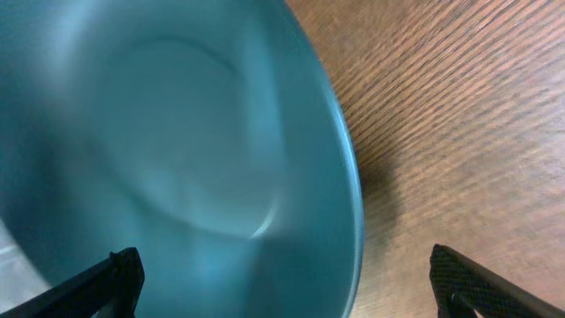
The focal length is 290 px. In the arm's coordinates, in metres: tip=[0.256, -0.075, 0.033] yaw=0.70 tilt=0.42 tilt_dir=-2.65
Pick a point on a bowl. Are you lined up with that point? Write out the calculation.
Bowl: at (177, 157)
Spot straight below the gripper: (316, 206)
Error right in the picture ≈ -0.077 m
Error up in the picture ≈ 0.014 m
Picture right, in the arm's axes = (cos(yaw), sin(yaw)) = (cos(0.70), sin(0.70)) = (0.765, 0.644)
Picture up, in the arm's axes = (-sin(yaw), cos(yaw)) = (-0.644, 0.765)
Move = error right × picture right + error up × picture up = -0.077 × (0.765, 0.644) + 0.014 × (-0.644, 0.765) = (-0.068, -0.039) m
Target = tip + move = (0.256, -0.075) + (-0.068, -0.039) = (0.188, -0.114) m
Distance to move = √((-0.068)² + (-0.039)²) = 0.078 m
Lined up (within 0.02 m)? 0.078 ≥ 0.02, so no
